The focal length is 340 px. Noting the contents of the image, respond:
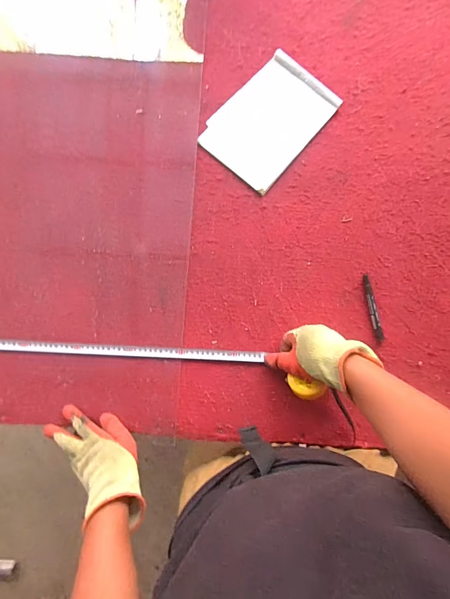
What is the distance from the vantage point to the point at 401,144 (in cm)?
71.0

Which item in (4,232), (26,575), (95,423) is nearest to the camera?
(95,423)

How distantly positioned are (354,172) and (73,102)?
60.9 cm

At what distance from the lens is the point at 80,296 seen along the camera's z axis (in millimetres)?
651

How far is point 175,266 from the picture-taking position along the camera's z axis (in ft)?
2.186

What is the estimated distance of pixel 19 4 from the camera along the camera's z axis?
0.935m

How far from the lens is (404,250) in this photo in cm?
67.9

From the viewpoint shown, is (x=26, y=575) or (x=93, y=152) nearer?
(x=93, y=152)

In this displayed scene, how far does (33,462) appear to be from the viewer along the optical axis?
1471 mm

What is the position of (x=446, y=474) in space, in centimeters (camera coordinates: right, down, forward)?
(23.2, 18.3, 35.3)

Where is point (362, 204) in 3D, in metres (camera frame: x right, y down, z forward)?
(0.280, -0.194, 0.691)

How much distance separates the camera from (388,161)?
70.7 centimetres

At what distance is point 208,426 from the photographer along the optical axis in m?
0.632

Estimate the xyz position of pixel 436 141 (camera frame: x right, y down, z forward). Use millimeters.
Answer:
(446, -335, 714)

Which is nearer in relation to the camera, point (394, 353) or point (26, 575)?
point (394, 353)

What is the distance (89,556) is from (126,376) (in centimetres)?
27.6

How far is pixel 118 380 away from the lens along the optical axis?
0.642 metres

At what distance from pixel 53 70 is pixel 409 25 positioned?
786 millimetres

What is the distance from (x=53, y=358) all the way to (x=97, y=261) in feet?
0.659

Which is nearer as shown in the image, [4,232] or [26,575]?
[4,232]

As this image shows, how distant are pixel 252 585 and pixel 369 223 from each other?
2.056 ft

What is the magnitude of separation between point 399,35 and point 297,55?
0.230 m

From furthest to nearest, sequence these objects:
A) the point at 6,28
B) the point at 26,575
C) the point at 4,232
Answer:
the point at 26,575 > the point at 6,28 > the point at 4,232
